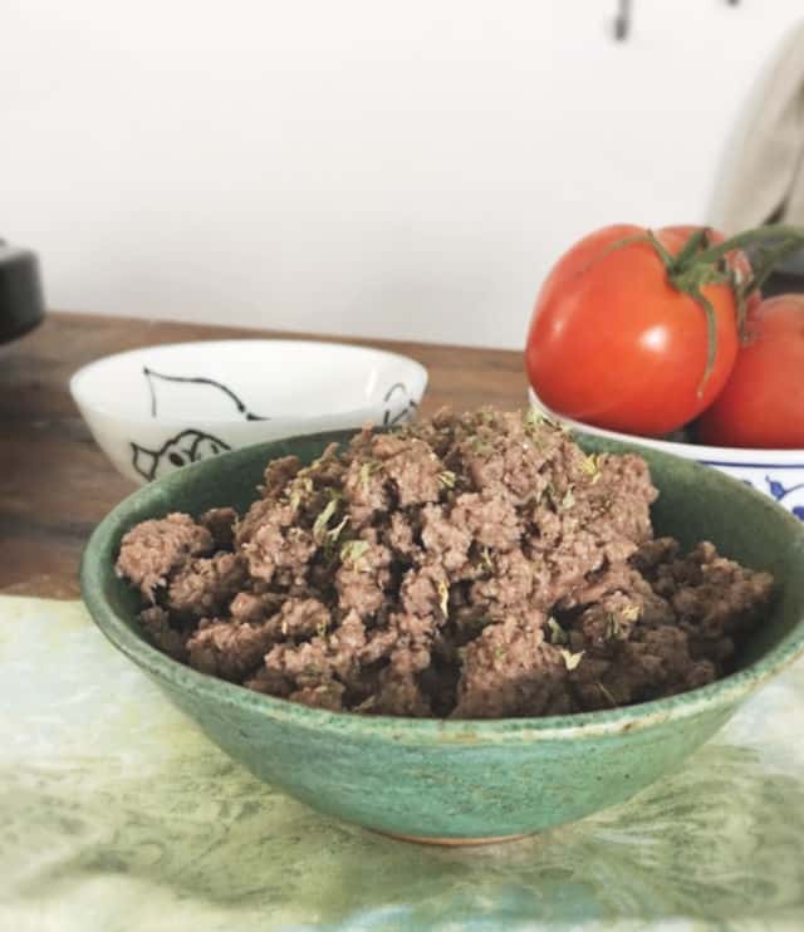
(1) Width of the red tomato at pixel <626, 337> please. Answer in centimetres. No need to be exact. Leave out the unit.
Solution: 7
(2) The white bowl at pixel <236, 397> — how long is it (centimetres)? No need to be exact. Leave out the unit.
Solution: 12
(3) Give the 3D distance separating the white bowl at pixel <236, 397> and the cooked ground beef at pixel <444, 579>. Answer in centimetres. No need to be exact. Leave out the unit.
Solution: 22
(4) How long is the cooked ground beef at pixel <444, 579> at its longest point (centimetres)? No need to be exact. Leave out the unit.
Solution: 16
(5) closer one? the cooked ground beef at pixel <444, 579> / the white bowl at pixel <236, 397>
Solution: cooked ground beef
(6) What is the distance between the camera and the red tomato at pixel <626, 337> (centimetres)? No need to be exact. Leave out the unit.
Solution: 55
